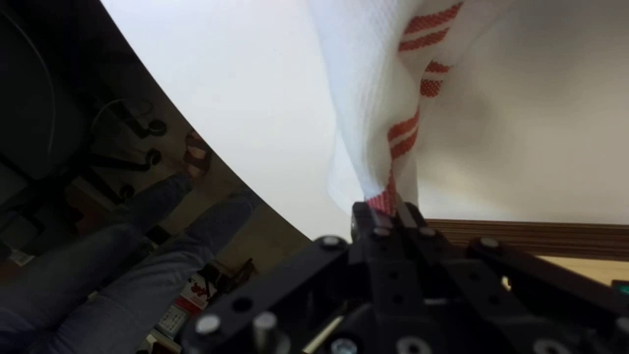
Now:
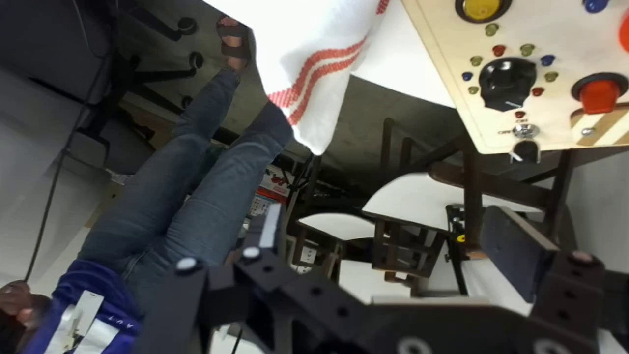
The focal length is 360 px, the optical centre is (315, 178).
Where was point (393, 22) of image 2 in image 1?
hidden
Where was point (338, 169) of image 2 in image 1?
hidden
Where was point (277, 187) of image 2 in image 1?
[196, 297]
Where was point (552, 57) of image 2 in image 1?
hidden
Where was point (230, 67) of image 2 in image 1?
[188, 173]
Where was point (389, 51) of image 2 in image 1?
hidden
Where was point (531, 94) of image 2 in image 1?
hidden
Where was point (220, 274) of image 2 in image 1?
on the gripper
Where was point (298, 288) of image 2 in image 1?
on the gripper
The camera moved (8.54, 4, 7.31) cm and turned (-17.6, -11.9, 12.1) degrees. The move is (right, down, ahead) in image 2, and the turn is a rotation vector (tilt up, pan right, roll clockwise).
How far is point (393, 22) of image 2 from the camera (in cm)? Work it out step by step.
Same point in image 1: hidden, so can't triangulate
Estimated depth ≈ 22.7 cm
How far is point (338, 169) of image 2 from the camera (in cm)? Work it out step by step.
Same point in image 1: hidden, so can't triangulate
Estimated depth ≈ 218.1 cm
